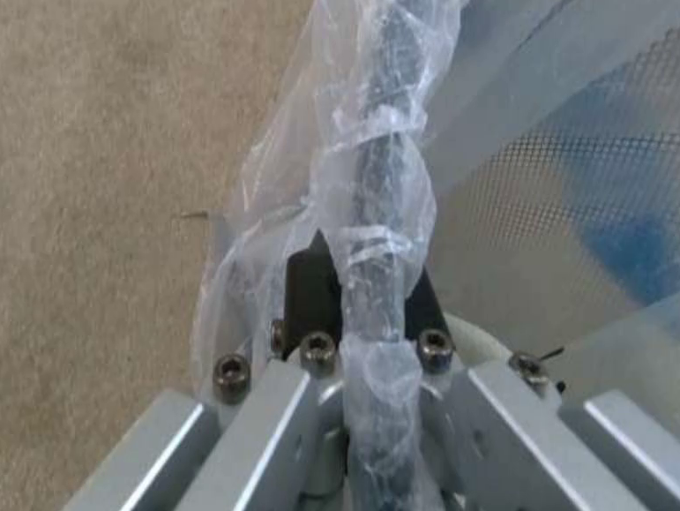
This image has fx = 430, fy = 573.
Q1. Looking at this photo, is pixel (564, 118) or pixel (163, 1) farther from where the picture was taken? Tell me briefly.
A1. I think pixel (163, 1).

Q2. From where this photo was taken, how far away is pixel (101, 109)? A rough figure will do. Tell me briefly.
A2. It's 39 centimeters away.

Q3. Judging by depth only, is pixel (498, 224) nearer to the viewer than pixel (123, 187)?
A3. Yes

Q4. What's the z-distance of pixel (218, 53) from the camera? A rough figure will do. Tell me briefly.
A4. Roughly 44 centimeters from the viewpoint.

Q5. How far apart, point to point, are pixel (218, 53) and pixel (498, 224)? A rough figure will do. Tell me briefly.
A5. Somewhere around 33 centimeters.

